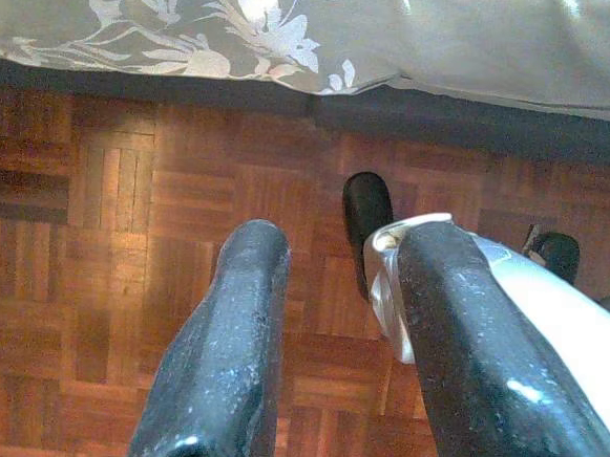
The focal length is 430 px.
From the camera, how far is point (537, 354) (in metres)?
0.058

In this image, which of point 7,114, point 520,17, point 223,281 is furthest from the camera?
point 7,114

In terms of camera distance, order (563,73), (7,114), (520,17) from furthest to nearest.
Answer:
(7,114) → (563,73) → (520,17)

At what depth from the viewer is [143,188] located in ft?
2.272

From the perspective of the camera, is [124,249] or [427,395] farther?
[124,249]

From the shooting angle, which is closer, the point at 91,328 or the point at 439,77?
the point at 439,77

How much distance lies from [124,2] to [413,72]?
0.619 ft

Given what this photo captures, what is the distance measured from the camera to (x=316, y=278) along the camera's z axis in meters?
0.713

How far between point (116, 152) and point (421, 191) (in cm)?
50.1

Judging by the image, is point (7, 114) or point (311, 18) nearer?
point (311, 18)

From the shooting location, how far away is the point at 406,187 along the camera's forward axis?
26.76 inches

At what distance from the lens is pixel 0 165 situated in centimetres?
68.7

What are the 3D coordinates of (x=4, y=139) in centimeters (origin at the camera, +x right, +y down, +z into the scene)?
(-48.7, -14.4, 68.1)

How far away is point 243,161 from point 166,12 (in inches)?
16.71

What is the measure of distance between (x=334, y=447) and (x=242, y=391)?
785 mm

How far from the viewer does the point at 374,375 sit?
73.4cm

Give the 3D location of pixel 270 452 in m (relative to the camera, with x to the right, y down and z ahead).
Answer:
(-0.005, 0.033, 0.062)

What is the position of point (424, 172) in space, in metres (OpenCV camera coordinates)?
(0.192, -0.091, 0.677)

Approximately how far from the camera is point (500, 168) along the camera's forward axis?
26.77 inches

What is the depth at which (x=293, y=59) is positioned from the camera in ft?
0.974

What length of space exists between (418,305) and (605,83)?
274 millimetres

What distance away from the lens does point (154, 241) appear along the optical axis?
0.704m
